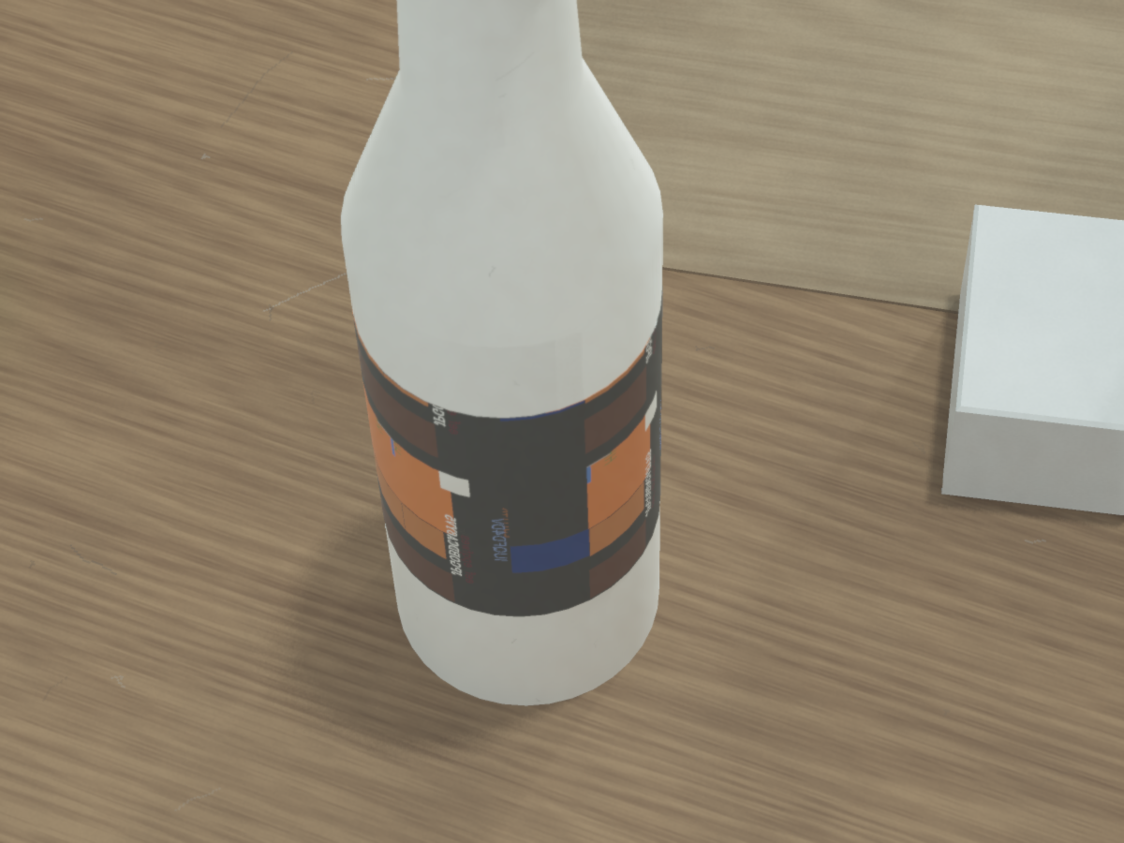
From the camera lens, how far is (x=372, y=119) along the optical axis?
69.6 cm

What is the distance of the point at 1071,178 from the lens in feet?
2.22

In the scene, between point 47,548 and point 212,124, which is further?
point 212,124

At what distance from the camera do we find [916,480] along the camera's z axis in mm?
631

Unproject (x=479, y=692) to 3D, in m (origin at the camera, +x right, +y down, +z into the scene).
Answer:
(-0.018, 0.060, 0.599)

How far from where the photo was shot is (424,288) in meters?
0.48

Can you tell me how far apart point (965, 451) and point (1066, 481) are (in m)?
0.03

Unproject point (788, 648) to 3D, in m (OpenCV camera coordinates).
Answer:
(0.051, 0.051, 0.607)

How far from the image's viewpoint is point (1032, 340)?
0.61 meters

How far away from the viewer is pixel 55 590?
620 mm

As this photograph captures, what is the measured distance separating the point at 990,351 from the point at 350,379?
0.505 ft

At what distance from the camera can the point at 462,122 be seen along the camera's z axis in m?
0.46

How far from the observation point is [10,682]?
607 mm

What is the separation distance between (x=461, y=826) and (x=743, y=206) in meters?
0.18

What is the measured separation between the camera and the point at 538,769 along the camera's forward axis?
59.2 centimetres

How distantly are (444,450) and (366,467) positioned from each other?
0.394ft

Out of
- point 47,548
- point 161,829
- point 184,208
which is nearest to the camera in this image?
point 161,829

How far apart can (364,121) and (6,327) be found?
107mm

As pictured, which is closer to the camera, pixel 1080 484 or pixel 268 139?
pixel 1080 484

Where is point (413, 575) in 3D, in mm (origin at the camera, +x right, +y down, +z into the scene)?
(-32, 33, 574)

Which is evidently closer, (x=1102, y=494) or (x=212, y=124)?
(x=1102, y=494)

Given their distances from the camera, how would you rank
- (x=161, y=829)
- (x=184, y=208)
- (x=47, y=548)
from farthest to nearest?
(x=184, y=208) > (x=47, y=548) > (x=161, y=829)
